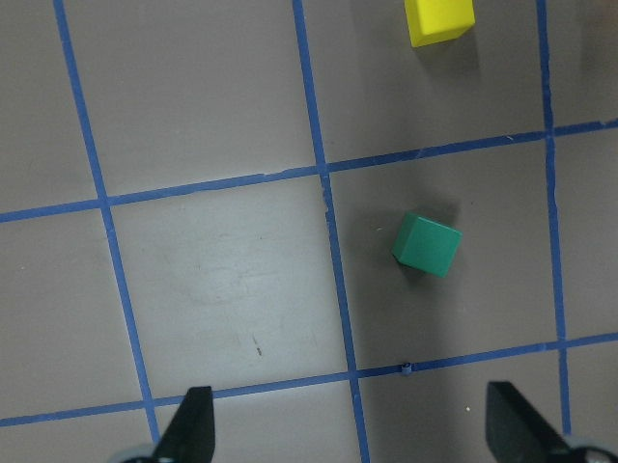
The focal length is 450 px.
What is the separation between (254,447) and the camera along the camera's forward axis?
0.533 meters

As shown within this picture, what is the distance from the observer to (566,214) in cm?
48.4

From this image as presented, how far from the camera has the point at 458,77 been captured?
461 millimetres

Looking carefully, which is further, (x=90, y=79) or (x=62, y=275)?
(x=62, y=275)

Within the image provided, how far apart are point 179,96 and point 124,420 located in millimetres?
378

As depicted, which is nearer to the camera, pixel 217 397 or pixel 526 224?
pixel 526 224

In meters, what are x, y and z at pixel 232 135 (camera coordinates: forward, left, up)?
(0.472, 0.086, 0.101)

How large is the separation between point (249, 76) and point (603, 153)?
1.253 feet

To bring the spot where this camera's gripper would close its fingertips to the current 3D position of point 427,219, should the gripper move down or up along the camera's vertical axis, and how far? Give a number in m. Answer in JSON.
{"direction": "up", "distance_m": 0.070}

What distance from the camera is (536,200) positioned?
18.97 inches

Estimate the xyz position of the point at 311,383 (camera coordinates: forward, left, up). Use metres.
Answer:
(0.519, 0.002, -0.178)

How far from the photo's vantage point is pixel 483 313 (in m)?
0.504

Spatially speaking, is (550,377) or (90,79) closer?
(90,79)

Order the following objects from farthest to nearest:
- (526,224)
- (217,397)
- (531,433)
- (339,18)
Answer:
(217,397) → (526,224) → (339,18) → (531,433)

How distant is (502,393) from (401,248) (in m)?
0.323

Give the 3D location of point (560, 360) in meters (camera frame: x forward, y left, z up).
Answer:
(0.513, -0.284, -0.149)

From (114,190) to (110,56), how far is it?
138 millimetres

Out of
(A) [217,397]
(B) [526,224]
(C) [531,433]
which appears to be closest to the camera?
(C) [531,433]

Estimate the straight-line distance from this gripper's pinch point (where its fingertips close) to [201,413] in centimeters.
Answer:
5.4

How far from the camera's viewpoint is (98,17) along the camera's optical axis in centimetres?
45.2

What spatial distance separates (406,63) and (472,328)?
0.300m

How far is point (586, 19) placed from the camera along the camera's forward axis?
1.479ft

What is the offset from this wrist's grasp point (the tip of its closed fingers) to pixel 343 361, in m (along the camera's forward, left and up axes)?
(0.354, -0.023, -0.092)

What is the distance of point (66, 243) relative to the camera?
0.491 m

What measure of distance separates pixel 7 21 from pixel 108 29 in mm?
104

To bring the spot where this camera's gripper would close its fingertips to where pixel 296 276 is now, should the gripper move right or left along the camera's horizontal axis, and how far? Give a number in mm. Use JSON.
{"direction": "left", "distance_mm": 30}

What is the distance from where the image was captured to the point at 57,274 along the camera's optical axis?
0.497 meters
